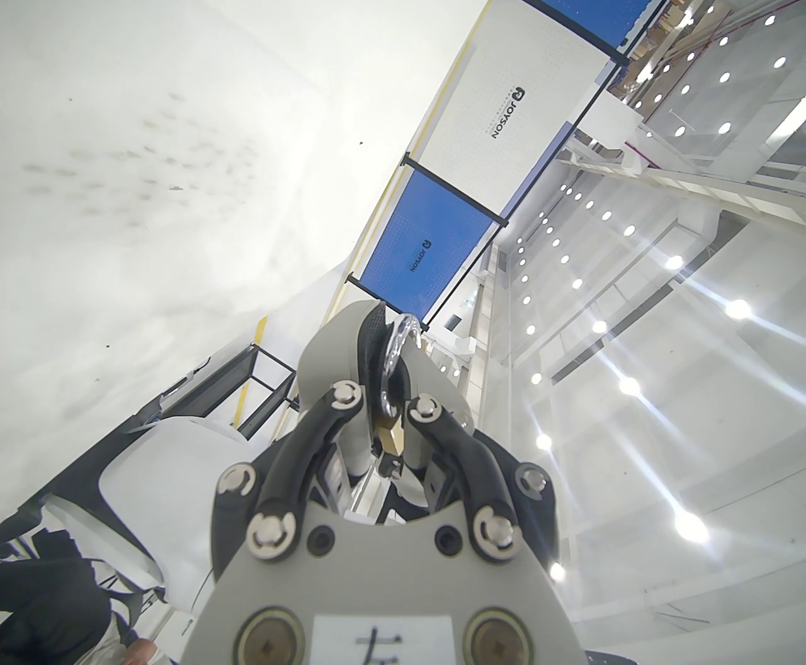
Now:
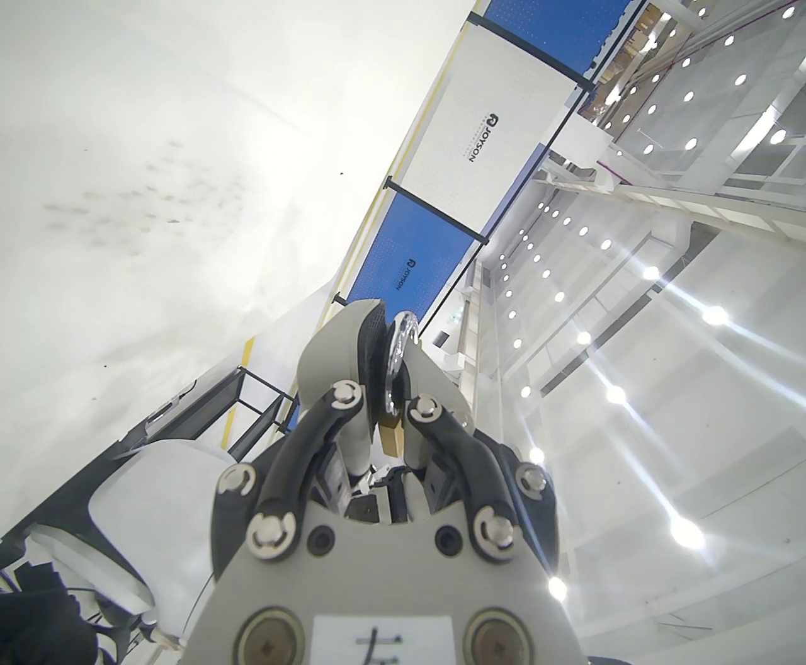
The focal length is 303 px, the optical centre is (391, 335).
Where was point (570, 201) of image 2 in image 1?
[594, 183]
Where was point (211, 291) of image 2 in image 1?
[220, 268]
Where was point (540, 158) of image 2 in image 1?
[566, 137]
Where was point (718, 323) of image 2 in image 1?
[741, 317]
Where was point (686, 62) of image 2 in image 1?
[724, 40]
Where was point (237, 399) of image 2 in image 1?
[250, 376]
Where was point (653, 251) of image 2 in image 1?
[678, 239]
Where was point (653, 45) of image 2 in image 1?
[690, 21]
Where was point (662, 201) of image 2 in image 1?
[690, 187]
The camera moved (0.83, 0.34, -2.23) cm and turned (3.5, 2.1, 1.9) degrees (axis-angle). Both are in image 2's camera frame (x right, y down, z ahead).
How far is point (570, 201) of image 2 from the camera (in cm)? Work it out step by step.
Same point in image 1: (594, 183)
Lens distortion: small
With the camera's turn undone = (594, 183) rotated by (-3.5, -2.1, -1.9) degrees = (568, 203)
Shift in x = 568 − 570 = -2 px, too small to triangulate
Estimated depth ≈ 1007.6 cm
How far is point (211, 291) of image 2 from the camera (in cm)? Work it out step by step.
Same point in image 1: (220, 268)
Lens distortion: small
With the camera's turn undone = (220, 268) rotated by (-3.5, -2.1, -1.9) degrees = (205, 292)
Shift in x = 205 − 211 = -6 px, too small to triangulate
Estimated depth ≈ 29.6 cm
